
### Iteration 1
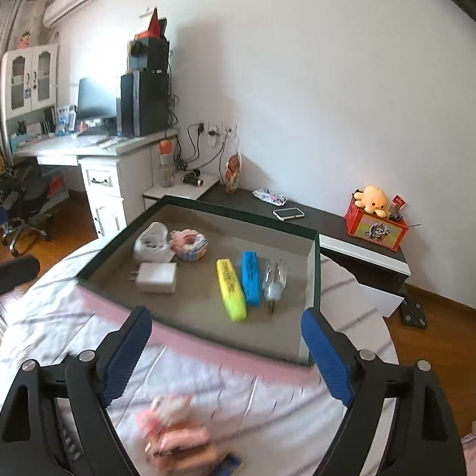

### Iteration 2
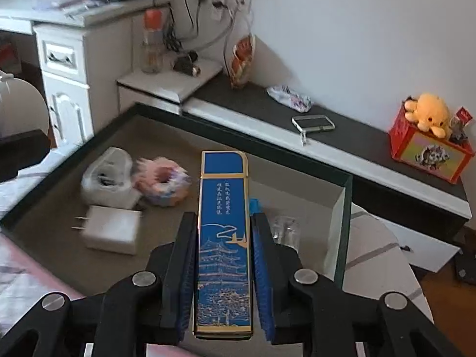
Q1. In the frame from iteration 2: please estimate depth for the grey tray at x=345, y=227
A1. Approx. 255 mm

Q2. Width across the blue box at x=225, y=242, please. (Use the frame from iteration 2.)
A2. Approx. 18 mm

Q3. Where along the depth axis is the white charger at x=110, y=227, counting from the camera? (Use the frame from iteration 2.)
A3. Approx. 250 mm

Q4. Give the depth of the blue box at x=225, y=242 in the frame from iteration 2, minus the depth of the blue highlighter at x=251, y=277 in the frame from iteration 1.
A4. -202 mm

